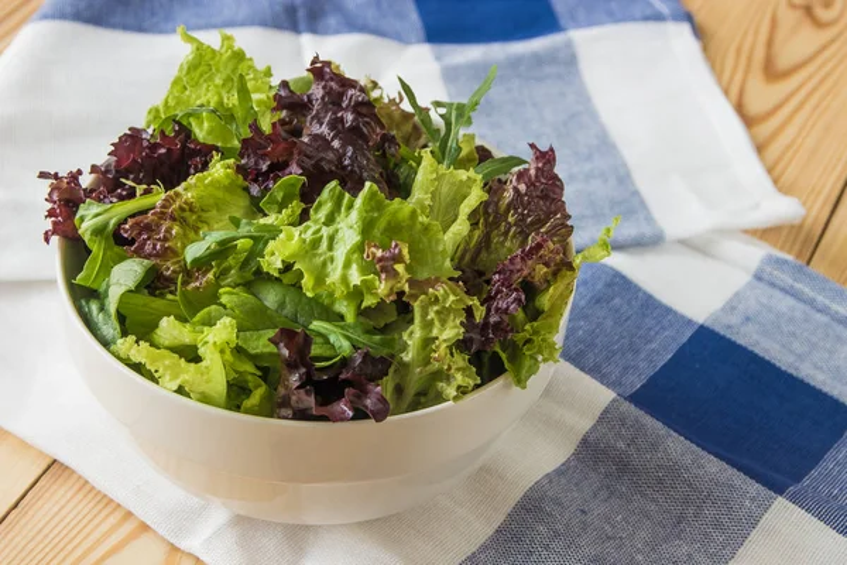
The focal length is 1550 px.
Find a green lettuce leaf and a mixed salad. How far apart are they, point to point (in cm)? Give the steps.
Green lettuce leaf: at (347, 246), depth ≈ 52.6 cm
Mixed salad: at (319, 245), depth ≈ 52.9 cm
Gap across the image ≈ 1.0 cm
Depth gap = 52.9 - 52.6 = 0.3 cm
Distance = √(gap across the image² + depth gap²) = √(1.0² + 0.3²) = 1.0 cm
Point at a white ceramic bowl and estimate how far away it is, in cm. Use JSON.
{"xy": [295, 447], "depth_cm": 53.1}
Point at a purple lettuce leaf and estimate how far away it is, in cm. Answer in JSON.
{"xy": [126, 173], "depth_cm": 59.1}
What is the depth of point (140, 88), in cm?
82.5
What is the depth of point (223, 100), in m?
0.615
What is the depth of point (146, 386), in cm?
53.3
